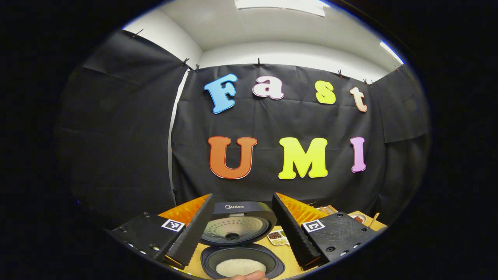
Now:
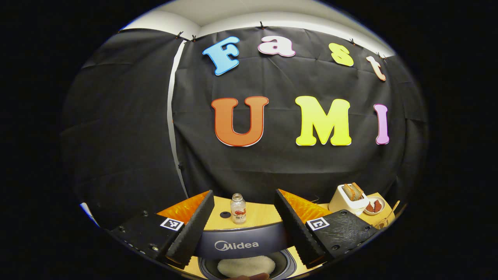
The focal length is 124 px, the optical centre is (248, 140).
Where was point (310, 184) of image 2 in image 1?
hidden
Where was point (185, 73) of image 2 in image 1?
[186, 106]
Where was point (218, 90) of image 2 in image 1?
[214, 127]
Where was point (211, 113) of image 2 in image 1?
[206, 148]
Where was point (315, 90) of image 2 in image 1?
[297, 131]
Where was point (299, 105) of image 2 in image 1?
[283, 145]
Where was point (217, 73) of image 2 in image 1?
[215, 111]
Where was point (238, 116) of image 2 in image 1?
[230, 154]
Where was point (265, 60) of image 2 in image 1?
[257, 102]
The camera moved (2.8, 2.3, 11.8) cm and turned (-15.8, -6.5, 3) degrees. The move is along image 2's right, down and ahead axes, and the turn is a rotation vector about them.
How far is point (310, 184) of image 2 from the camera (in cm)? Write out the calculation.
Match in image 1: hidden, so can't triangulate
Estimated depth ≈ 56.3 cm
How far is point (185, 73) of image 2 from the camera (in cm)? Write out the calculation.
Match in image 1: (186, 106)
Lens distortion: too large to triangulate
Estimated depth ≈ 62.0 cm
